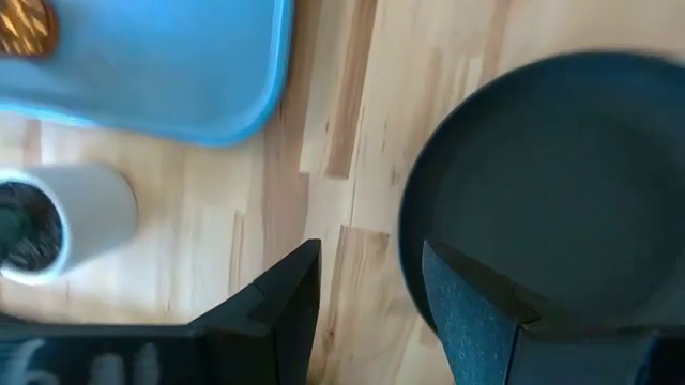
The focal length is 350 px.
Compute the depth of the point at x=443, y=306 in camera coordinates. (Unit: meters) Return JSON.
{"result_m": 0.089}
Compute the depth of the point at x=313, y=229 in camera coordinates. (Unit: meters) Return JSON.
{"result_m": 0.312}
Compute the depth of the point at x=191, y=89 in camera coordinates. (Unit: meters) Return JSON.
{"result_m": 0.301}
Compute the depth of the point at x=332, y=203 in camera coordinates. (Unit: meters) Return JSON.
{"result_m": 0.305}
